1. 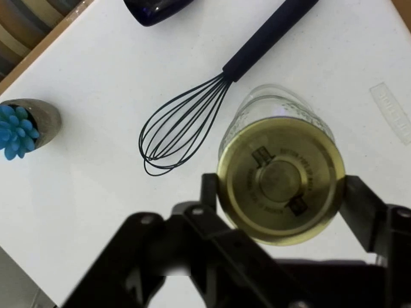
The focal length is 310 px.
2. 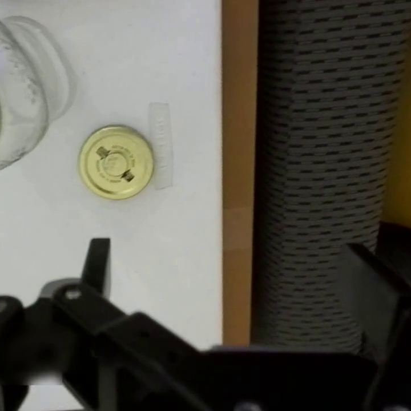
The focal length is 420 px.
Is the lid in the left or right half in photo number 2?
left

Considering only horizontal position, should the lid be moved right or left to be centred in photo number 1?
left

